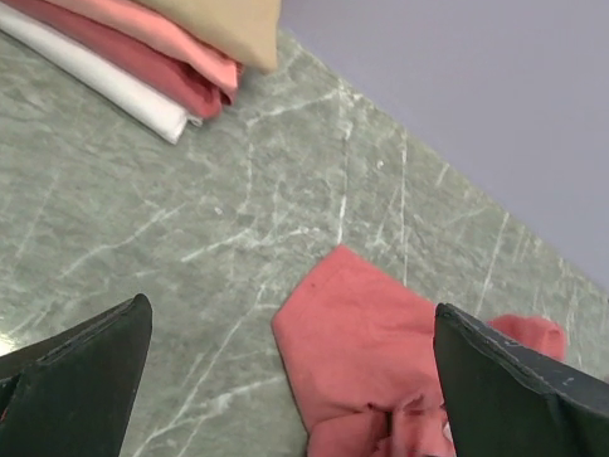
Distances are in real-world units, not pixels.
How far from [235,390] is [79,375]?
35.4 cm

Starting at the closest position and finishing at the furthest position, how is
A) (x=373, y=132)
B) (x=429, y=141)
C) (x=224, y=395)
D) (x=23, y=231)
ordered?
(x=23, y=231), (x=224, y=395), (x=373, y=132), (x=429, y=141)

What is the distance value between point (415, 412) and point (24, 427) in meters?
0.446

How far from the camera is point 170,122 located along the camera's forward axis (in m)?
0.463

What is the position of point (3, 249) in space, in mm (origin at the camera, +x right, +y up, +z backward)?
(-225, -16, -367)

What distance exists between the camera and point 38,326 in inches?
14.35

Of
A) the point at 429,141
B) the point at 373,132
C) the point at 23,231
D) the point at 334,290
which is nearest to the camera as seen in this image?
the point at 23,231

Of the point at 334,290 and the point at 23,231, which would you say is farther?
the point at 334,290

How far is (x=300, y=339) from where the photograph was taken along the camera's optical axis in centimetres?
48.7

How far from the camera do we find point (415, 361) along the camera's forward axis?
21.76 inches

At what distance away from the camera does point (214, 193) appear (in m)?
0.491

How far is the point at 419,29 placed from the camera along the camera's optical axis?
58.7 cm

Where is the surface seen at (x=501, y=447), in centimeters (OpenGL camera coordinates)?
(3.9, -4.3, -9.4)

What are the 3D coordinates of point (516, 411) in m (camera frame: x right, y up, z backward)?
(0.039, -0.033, -0.087)

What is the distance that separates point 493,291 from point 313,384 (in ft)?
1.247

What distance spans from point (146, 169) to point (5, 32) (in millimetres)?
157

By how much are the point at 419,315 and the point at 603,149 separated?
0.344 m

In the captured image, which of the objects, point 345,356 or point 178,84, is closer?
point 178,84

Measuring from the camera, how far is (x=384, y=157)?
0.662 meters

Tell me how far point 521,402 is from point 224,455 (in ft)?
1.254

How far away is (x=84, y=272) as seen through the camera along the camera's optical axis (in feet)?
1.299

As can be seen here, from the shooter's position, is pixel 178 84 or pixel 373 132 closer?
pixel 178 84

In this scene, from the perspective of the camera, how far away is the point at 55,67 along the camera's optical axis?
437mm
